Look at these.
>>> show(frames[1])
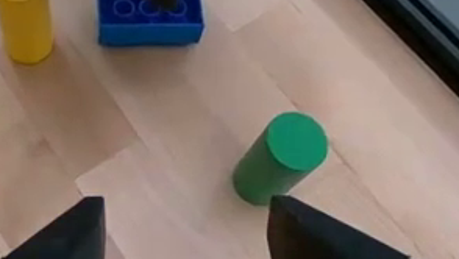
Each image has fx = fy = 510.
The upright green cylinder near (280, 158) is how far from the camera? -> 0.243 m
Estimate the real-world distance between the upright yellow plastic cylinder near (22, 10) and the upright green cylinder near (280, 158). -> 0.150 m
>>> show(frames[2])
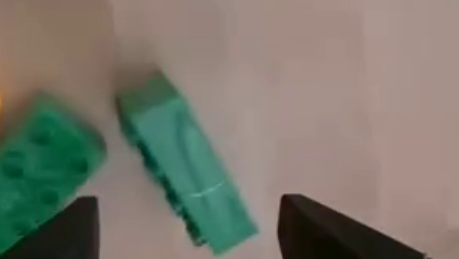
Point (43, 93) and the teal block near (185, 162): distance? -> 0.061 m
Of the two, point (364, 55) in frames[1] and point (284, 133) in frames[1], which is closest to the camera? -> Point (284, 133) in frames[1]
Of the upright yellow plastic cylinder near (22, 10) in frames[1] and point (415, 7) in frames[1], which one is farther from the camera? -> Point (415, 7) in frames[1]
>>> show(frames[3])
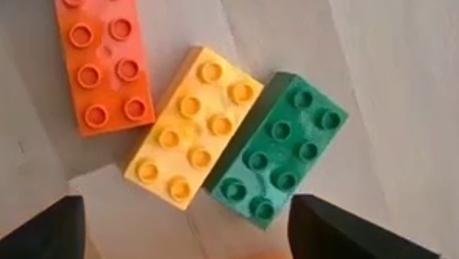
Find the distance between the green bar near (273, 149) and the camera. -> 0.225 m
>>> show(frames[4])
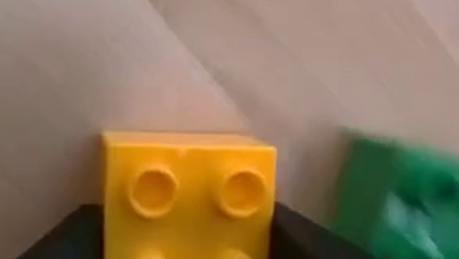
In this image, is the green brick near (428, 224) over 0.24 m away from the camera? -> No
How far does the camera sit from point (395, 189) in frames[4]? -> 0.106 m
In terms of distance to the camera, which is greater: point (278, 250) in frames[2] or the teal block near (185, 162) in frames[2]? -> Point (278, 250) in frames[2]
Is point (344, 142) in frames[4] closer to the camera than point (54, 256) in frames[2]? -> No
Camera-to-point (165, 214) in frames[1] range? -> 0.279 m
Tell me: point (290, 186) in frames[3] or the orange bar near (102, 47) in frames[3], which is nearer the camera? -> The orange bar near (102, 47) in frames[3]
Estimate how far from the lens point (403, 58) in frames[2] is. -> 0.222 m
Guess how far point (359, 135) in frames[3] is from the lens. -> 0.261 m
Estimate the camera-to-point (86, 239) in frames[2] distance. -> 0.085 m
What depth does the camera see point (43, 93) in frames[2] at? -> 0.183 m
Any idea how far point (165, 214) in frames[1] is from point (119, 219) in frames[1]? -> 0.026 m
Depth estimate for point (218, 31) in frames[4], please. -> 0.111 m
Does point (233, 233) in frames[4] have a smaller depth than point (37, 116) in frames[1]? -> Yes
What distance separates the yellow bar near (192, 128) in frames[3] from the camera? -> 0.212 m
